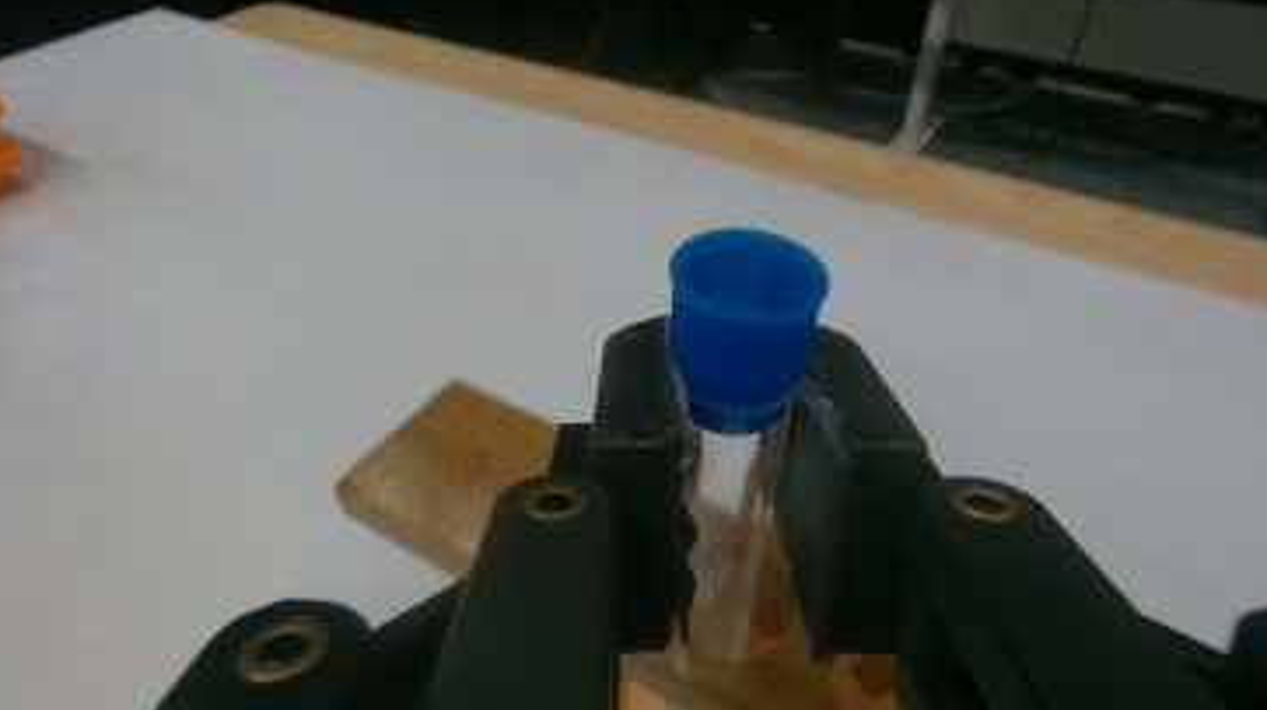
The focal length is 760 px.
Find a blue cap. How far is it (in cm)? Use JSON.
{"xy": [747, 323], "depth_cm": 6.6}
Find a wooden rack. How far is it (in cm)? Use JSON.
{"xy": [435, 466], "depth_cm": 14.7}
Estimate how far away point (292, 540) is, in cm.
23.4
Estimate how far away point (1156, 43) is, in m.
1.370
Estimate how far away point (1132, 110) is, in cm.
182.3
